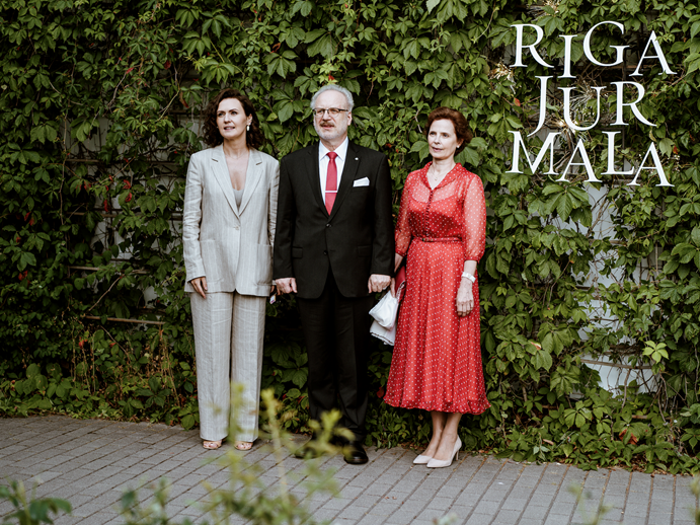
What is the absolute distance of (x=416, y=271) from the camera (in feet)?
14.2

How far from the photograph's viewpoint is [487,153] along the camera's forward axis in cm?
456

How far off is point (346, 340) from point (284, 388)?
85cm

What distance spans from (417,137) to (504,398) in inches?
66.8

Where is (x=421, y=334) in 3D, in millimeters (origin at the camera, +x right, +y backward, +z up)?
(413, -4322, -416)

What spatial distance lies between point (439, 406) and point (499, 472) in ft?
1.68

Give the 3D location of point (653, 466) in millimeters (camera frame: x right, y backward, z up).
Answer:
(1723, -4263, -1157)

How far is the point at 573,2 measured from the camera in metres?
4.34

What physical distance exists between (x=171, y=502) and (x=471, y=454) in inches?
71.4

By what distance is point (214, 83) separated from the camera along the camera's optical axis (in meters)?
5.17

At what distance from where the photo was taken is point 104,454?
4.50m

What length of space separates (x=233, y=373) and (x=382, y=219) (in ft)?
4.49

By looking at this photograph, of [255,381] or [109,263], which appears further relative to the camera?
[109,263]

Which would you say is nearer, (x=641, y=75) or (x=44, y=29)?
(x=641, y=75)

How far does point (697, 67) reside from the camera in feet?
13.4

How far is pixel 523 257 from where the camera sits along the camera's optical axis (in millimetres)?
4603

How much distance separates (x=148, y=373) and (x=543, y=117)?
10.6 ft

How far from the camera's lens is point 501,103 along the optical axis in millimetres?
4576

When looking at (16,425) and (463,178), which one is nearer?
(463,178)

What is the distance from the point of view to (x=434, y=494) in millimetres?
3923

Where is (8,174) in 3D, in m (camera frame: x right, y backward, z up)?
(-2.45, -5.42, 0.63)
